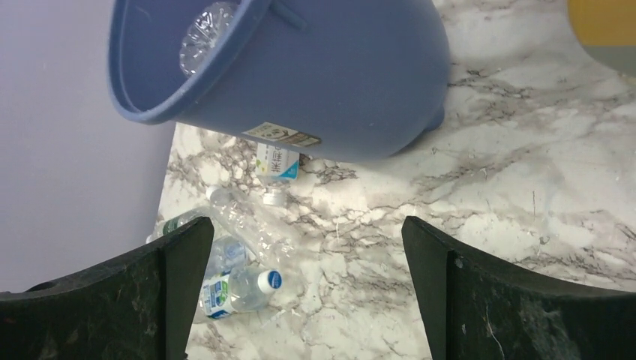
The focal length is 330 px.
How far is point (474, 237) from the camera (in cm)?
32.3
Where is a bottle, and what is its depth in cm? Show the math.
Position in the image: (237, 292)
Endpoints: (235, 268), (244, 311)
Size in the image = √((244 − 235)² + (311 − 268)²) = 44 px
Real size ≈ 6.1 cm
Depth = focal length × real size ÷ size in the image = 330 × 6.1 ÷ 44 = 45.7 cm
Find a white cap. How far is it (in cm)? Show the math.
Position in the image: (270, 279)
Endpoints: (259, 287), (280, 274)
Size in the image = √((280 − 259)² + (287 − 274)²) = 25 px
Real size ≈ 3.3 cm
Depth = focal length × real size ÷ size in the image = 330 × 3.3 ÷ 25 = 43.6 cm
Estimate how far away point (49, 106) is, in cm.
64.0
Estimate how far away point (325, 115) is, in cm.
24.4
